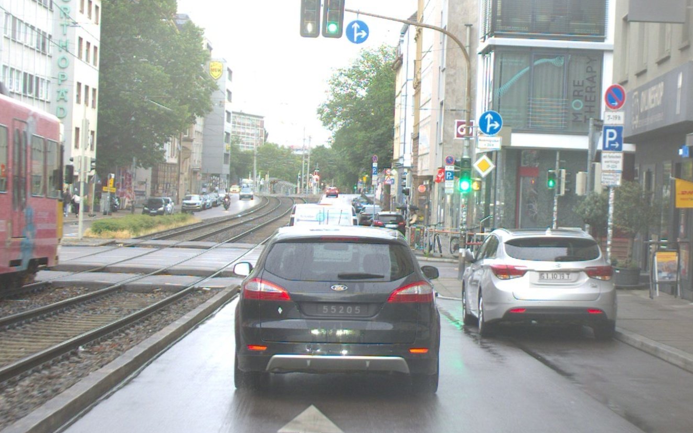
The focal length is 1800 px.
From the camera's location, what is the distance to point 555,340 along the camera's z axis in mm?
23475

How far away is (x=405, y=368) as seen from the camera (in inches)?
575

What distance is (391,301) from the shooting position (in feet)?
48.2

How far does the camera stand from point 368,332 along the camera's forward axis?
14.6 meters

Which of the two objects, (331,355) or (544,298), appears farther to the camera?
(544,298)

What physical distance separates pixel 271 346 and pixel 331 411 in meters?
0.74

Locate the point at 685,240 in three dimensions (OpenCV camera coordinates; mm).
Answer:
(7109, 492, 37582)

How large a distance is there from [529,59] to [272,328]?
47506 millimetres

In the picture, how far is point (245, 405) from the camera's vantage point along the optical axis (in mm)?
14646

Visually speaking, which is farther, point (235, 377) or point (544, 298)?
point (544, 298)

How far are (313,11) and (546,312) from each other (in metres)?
21.1

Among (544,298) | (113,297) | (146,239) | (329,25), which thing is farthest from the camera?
(146,239)

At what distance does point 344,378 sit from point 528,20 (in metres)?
47.5

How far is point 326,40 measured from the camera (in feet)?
143

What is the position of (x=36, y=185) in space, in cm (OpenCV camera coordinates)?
(-537, -53, 3120)

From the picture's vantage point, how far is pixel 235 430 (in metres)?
13.0

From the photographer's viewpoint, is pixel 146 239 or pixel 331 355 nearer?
pixel 331 355

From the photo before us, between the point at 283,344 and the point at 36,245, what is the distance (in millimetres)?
17340

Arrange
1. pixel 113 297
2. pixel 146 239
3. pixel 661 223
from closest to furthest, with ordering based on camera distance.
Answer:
pixel 113 297 → pixel 661 223 → pixel 146 239

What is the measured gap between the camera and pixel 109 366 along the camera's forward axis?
1800cm

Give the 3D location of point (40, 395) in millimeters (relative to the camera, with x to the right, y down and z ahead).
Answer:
(-2602, 1511, 15298)

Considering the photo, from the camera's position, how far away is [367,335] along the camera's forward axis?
48.1 feet

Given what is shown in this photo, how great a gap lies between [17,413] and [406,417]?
9.96ft
